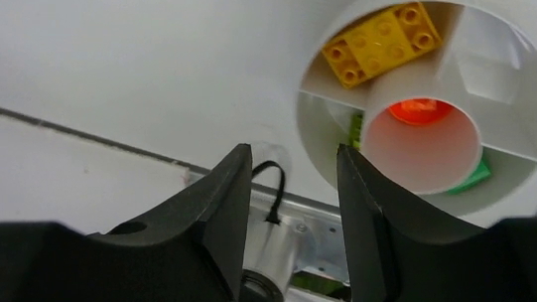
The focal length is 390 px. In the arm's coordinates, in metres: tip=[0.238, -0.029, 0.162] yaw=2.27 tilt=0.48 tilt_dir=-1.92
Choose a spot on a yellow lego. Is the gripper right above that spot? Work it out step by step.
Yellow lego: at (384, 41)
Where the gripper would land: (337, 62)
Gap right in the picture: about 0.027 m
Gap up in the picture: about 0.014 m
Picture right, in the arm's axes = (cos(yaw), sin(yaw)) = (cos(2.27), sin(2.27)) = (-0.644, 0.765)
Picture up, in the arm's axes = (-sin(yaw), cos(yaw)) = (-0.765, -0.644)
Move = gap right * picture right + gap up * picture up = 0.027 * (-0.644, 0.765) + 0.014 * (-0.765, -0.644) = (-0.028, 0.012) m
Goal = tip + move = (0.238, -0.029) + (-0.028, 0.012) = (0.210, -0.017) m
Length of the move = sqrt((-0.028)^2 + 0.012^2) = 0.030 m
Lined up (within 0.02 m)? 0.030 >= 0.02, so no
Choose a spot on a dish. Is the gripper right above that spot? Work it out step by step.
Dish: at (532, 102)
Where the gripper would land: (337, 62)
Gap right in the picture: about 0.121 m
Gap up in the picture: about -0.026 m
Picture right, in the arm's axes = (cos(yaw), sin(yaw)) = (cos(2.27), sin(2.27)) = (-0.644, 0.765)
Picture up, in the arm's axes = (-sin(yaw), cos(yaw)) = (-0.765, -0.644)
Move = gap right * picture right + gap up * picture up = 0.121 * (-0.644, 0.765) + (-0.026) * (-0.765, -0.644) = (-0.058, 0.109) m
Goal = tip + move = (0.238, -0.029) + (-0.058, 0.109) = (0.180, 0.080) m
Length of the move = sqrt((-0.058)^2 + 0.109^2) = 0.123 m
Lined up (within 0.02 m)? 0.123 >= 0.02, so no
